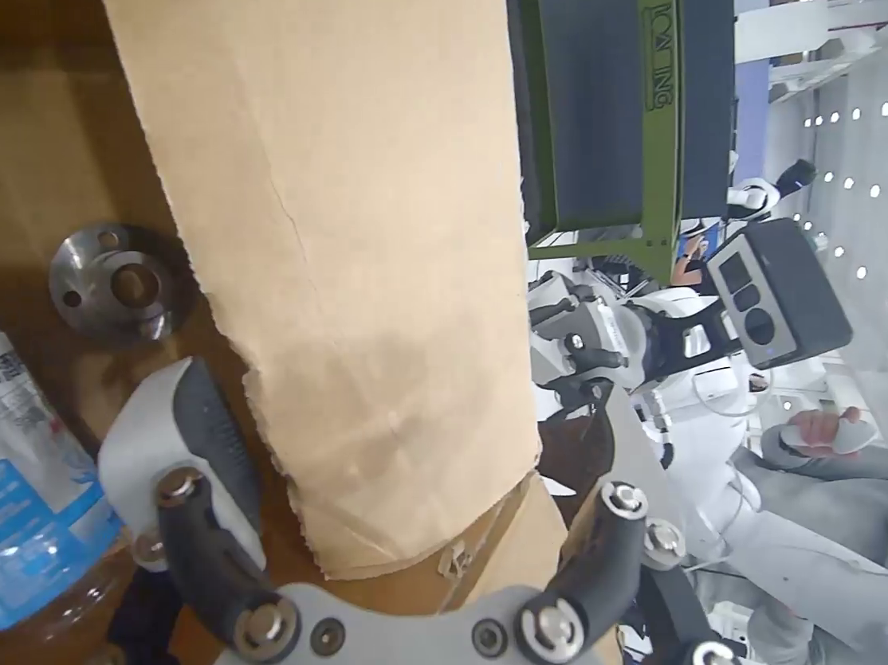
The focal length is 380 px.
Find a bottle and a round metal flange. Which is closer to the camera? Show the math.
Bottle: pixel (20, 559), depth ≈ 10.9 cm
Round metal flange: pixel (123, 285), depth ≈ 17.2 cm
Depths: 10.9 < 17.2
Closer to the camera: bottle
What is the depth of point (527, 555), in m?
0.171
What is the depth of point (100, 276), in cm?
16.3
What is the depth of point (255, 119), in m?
0.091
